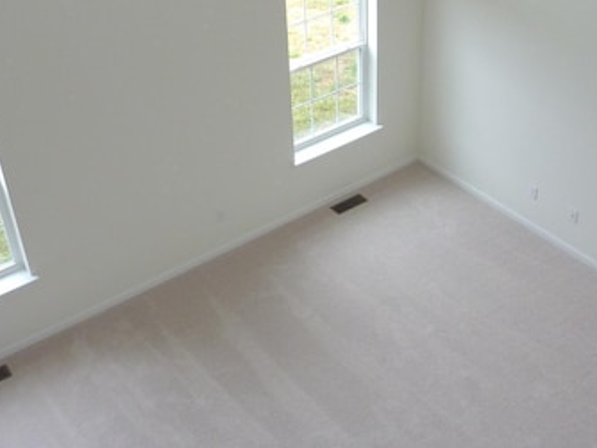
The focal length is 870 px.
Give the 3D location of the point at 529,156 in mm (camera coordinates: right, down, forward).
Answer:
(1741, -509, 6432)

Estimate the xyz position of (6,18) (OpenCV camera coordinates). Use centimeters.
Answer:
(-161, -114, 490)

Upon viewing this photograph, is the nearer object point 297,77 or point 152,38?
point 152,38

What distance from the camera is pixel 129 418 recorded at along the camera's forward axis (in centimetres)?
545

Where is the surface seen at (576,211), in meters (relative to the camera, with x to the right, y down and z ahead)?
(2.03, -0.09, 6.25)

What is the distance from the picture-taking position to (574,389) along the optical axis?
213 inches

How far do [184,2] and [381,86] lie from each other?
1994mm

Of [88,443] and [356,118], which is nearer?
[88,443]

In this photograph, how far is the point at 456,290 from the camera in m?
6.20

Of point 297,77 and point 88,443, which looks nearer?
point 88,443

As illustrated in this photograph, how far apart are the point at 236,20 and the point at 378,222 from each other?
2038mm

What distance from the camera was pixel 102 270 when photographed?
242 inches

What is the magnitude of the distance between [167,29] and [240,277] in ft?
6.28

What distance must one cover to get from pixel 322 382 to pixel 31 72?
8.41ft

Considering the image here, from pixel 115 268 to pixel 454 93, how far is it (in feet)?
9.64

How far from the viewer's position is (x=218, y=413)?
544 cm

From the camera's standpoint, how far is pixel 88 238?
5933 millimetres

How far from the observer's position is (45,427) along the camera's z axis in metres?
5.46

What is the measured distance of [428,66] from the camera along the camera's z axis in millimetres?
7048

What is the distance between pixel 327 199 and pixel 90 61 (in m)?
2.50

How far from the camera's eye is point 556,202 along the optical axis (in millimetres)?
6385
